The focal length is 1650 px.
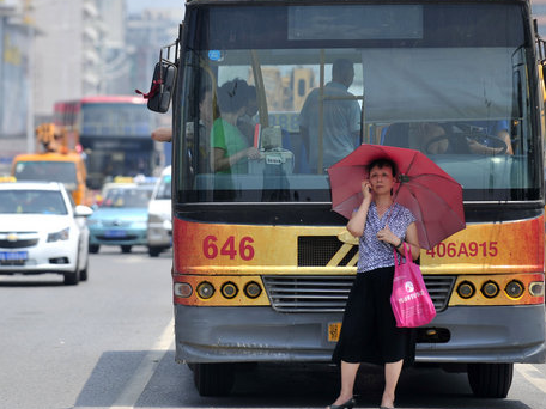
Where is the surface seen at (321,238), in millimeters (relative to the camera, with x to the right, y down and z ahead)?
(302, 213, 10273)

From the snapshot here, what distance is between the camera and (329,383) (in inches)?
483

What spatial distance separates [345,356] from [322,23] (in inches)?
85.5

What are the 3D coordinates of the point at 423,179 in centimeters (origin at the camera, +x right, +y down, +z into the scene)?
(90, -15, 991)

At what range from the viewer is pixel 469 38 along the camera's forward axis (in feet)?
34.6

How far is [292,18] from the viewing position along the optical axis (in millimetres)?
10586

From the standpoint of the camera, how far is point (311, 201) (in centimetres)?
1025

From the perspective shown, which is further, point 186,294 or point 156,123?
point 156,123

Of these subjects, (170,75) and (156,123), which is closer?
(170,75)

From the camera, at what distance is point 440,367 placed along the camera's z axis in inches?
517

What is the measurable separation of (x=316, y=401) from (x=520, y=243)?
1790mm

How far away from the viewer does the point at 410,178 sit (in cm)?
991

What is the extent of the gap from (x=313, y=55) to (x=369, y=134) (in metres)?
0.66

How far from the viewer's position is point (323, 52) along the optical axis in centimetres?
1054

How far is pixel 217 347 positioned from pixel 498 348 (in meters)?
1.75

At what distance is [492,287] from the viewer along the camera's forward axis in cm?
1031

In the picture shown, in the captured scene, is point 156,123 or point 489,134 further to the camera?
point 156,123

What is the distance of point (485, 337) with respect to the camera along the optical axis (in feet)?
33.7

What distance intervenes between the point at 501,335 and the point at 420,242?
0.86 meters

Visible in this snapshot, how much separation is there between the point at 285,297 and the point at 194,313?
0.59 m

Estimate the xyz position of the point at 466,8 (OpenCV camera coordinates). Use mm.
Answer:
(1242, -1258, 10592)
